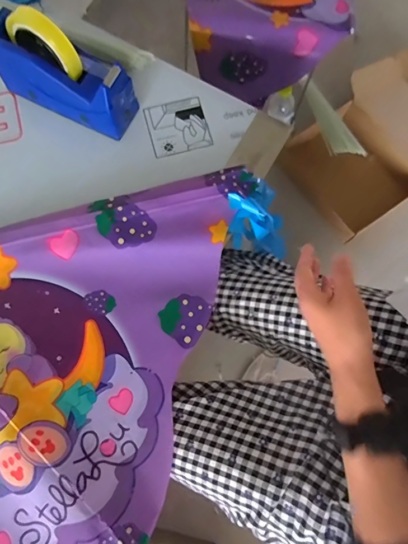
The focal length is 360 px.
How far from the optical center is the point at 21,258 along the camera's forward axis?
1.650 feet

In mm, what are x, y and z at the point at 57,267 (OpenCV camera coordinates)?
(-208, -6, 506)

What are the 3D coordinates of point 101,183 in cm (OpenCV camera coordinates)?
(-16.9, -14.4, 59.3)

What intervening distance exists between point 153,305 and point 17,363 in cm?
19.8

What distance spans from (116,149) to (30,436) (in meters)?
0.434

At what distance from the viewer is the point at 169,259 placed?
20.23 inches

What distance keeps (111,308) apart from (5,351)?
0.498ft

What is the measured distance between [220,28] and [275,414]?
69.2cm

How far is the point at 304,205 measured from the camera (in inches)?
41.93

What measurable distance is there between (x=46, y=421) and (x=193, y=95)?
0.537 metres

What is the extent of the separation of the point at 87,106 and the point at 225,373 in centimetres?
68.3

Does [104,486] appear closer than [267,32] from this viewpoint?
Yes

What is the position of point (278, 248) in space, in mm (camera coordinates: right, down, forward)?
(147, -45, 718)

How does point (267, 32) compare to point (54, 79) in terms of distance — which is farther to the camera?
point (267, 32)

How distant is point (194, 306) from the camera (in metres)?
0.508

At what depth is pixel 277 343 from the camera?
52.0cm

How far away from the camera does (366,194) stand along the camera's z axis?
1.018 m

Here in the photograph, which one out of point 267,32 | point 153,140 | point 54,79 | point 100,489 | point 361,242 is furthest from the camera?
point 361,242

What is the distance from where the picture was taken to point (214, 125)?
0.583m

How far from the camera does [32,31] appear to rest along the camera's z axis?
469mm

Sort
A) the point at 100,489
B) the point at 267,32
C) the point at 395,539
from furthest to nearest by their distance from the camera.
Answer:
the point at 267,32 > the point at 100,489 > the point at 395,539

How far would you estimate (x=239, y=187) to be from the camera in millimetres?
534
